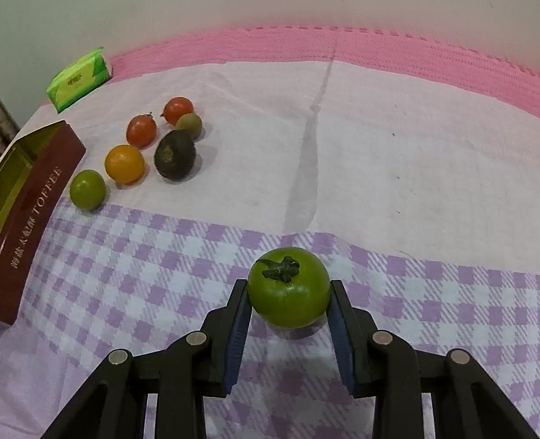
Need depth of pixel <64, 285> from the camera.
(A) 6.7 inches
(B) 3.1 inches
A
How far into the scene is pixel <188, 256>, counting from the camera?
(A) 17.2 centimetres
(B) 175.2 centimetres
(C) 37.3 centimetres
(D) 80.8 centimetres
A
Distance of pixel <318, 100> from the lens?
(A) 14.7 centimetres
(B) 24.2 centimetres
B
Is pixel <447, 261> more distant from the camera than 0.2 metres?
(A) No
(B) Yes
A
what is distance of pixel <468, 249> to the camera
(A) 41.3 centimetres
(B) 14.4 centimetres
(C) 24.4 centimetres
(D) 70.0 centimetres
B
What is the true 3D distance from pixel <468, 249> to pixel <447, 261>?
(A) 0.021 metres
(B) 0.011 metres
A
